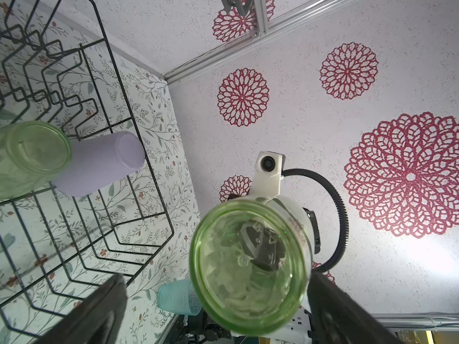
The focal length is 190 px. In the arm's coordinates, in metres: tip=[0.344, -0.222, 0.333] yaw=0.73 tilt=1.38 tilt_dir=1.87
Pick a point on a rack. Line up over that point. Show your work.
Rack: pixel (60, 241)
Spot straight below the gripper: left of the picture
Error right in the picture ≈ 0.091 m
Error up in the picture ≈ 0.097 m
Picture right, in the arm's axes = (cos(yaw), sin(yaw)) = (cos(0.73), sin(0.73)) = (0.745, 0.667)
Picture up, in the arm's axes = (-sin(yaw), cos(yaw)) = (-0.667, 0.745)
Move = error right × picture right + error up × picture up = 0.091 × (0.745, 0.667) + 0.097 × (-0.667, 0.745) = (0.003, 0.133) m
Goal = tip + move = (0.344, -0.222) + (0.003, 0.133) = (0.347, -0.089) m
Length of the move = √(0.003² + 0.133²) = 0.133 m
Lined up before moving (within 0.02 m)? 0.133 ≥ 0.02, so no
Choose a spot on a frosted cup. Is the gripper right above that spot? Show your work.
Frosted cup: pixel (109, 156)
Spot straight below the gripper: left of the picture
Error right in the picture ≈ 0.034 m
Error up in the picture ≈ 0.174 m
Picture right, in the arm's axes = (cos(yaw), sin(yaw)) = (cos(0.73), sin(0.73)) = (0.745, 0.667)
Picture up, in the arm's axes = (-sin(yaw), cos(yaw)) = (-0.667, 0.745)
Move = error right × picture right + error up × picture up = 0.034 × (0.745, 0.667) + 0.174 × (-0.667, 0.745) = (-0.091, 0.152) m
Goal = tip + move = (0.344, -0.222) + (-0.091, 0.152) = (0.253, -0.070) m
Length of the move = √((-0.091)² + 0.152²) = 0.177 m
Lined up (within 0.02 m)? 0.177 ≥ 0.02, so no
